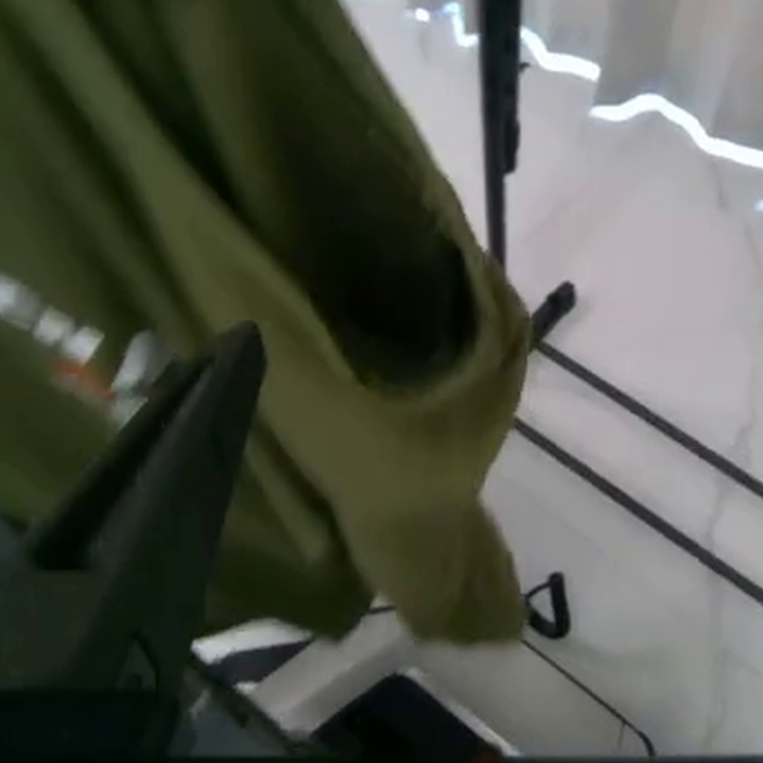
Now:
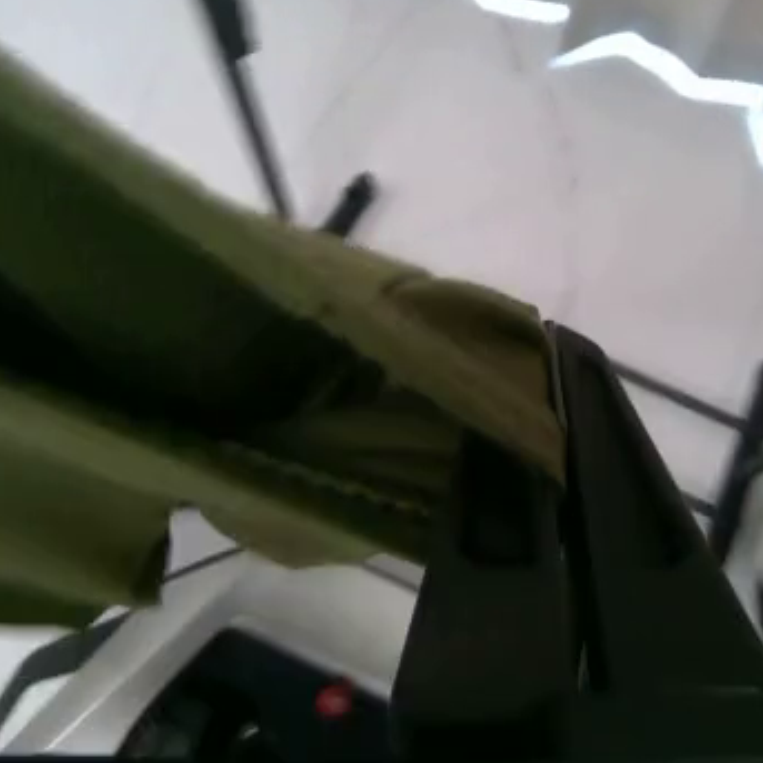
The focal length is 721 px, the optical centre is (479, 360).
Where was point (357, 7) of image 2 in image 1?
[582, 135]
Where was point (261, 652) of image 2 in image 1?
[423, 706]
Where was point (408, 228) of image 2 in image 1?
[597, 340]
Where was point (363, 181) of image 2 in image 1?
[564, 290]
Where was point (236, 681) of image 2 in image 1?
[396, 728]
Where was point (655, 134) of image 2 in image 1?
out of view
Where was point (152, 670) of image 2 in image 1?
[325, 698]
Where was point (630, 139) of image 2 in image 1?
out of view
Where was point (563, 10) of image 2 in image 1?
out of view
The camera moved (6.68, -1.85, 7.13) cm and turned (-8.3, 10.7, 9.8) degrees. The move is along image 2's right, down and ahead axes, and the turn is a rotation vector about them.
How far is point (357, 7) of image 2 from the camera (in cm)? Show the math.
Match in image 1: (582, 135)
Lens distortion: small
Corrected for the turn = (582, 135) rotated by (8.3, -10.7, -9.8) degrees = (398, 12)
Shift in x = 398 - 357 = 41 px
Pixels from centre = 398 - 479 = -81 px
Depth = (focal length * move right - pixels from centre * move ahead) / shift = (721 * 6.68 - (-81) * 7.13) / 41 = (4816.28 - (-577.53)) / 41 = 5393.81 / 41 = 131.6 cm
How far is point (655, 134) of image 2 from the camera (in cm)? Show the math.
Match in image 1: out of view, so can't triangulate
Depth by eye ~ 126.7 cm
